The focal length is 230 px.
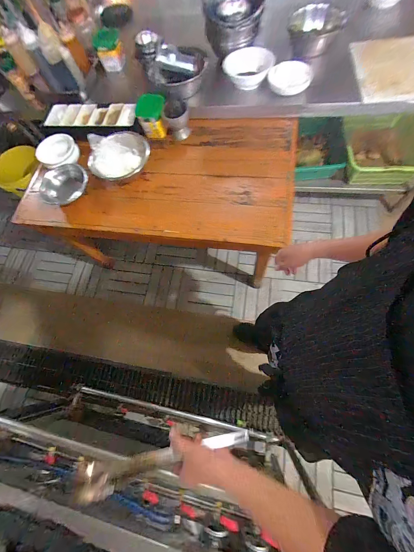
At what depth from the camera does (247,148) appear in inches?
40.36

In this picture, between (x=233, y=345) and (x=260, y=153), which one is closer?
(x=260, y=153)

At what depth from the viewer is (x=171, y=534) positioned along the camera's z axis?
1.935 ft

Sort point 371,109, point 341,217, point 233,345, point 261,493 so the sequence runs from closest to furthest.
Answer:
point 261,493 < point 371,109 < point 233,345 < point 341,217

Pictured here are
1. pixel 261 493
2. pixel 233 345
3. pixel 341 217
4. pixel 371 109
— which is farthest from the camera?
pixel 341 217

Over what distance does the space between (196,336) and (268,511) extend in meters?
1.198

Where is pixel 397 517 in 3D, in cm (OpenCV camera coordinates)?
(14.3, 18.0, 17.8)

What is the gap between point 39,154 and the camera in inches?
41.25

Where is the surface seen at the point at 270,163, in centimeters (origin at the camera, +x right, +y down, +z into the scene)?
(28.8, -50.8, 102.5)

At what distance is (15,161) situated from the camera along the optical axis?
4.350 ft

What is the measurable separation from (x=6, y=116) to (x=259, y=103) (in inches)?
59.64

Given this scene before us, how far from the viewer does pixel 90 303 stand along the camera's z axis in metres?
1.758

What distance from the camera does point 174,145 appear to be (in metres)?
1.079

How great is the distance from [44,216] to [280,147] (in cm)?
108.6

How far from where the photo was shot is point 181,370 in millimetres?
1490

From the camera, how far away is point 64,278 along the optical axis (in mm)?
1783

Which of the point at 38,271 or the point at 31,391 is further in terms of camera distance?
the point at 38,271

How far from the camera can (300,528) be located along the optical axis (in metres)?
0.333

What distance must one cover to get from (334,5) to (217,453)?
6.873ft

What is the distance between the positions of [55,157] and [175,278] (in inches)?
37.03

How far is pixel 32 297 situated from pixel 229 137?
6.791ft

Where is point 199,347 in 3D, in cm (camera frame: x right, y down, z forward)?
(-4.7, 45.8, 151.7)

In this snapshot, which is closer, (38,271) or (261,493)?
(261,493)
